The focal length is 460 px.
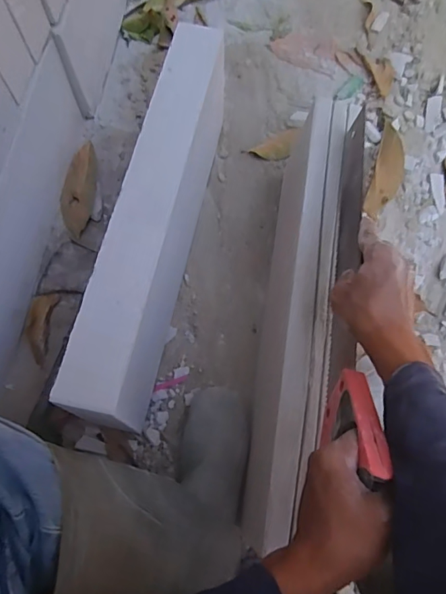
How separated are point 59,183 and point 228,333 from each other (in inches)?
15.65

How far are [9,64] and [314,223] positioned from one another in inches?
18.01

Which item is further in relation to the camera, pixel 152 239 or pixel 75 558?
pixel 152 239

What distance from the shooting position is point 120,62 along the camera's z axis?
95.0cm

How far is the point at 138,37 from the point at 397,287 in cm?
83.7

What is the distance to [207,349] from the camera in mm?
741

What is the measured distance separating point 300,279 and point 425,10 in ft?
2.62

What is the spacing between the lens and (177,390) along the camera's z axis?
2.340 ft

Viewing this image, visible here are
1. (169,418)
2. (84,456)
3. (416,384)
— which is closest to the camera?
(416,384)

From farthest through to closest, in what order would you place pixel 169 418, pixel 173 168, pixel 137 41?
pixel 137 41
pixel 169 418
pixel 173 168

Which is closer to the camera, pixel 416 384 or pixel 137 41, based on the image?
pixel 416 384

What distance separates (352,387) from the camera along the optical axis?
0.42 meters

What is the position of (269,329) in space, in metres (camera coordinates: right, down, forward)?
(0.074, 0.052, 0.742)

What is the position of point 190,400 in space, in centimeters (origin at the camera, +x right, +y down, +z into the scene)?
(-5.0, 15.8, 70.5)

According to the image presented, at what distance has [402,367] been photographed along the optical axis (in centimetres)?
37.9

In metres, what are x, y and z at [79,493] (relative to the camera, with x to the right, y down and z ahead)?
(-0.137, 0.188, 0.442)

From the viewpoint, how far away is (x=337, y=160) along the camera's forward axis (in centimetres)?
63.5

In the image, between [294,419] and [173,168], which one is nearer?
[294,419]

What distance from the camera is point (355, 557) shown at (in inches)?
12.99

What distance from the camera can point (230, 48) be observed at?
93.6 cm

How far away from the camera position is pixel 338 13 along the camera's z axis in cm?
99.0

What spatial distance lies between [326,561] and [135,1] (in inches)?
43.58

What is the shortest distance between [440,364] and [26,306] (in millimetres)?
673
